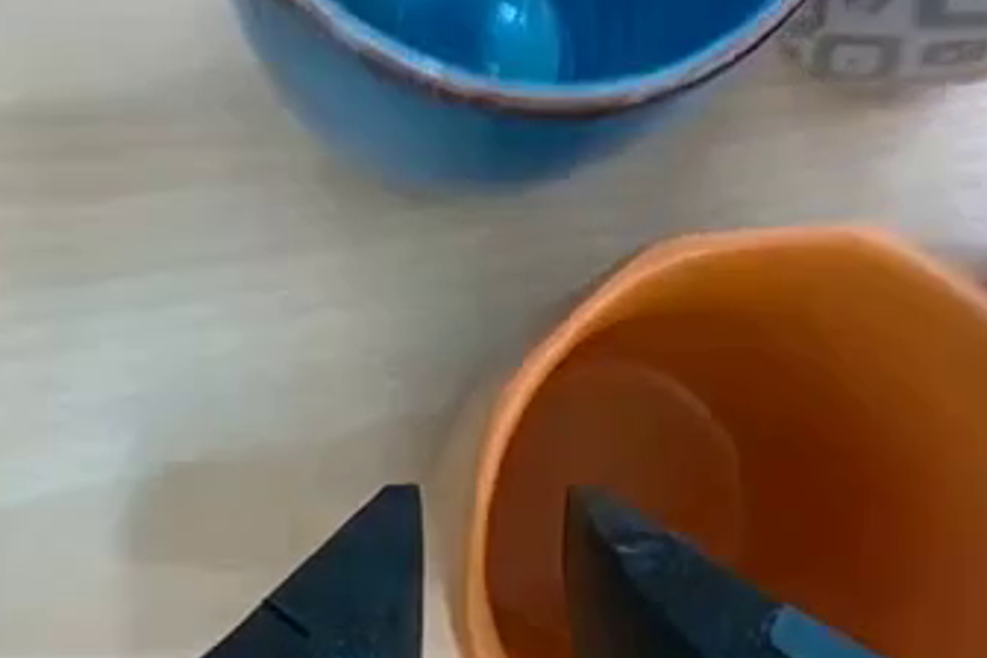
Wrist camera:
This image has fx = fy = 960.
Operator: how far left or right do the fingers have to go to be in line with the orange mug at pixel (779, 527)
Robot: right: 6.2 centimetres
Operator: Ignoring left-right and up-down, how far ahead of the fingers along the approach axis is the orange mug at pixel (779, 527)?
Robot: about 7.6 centimetres
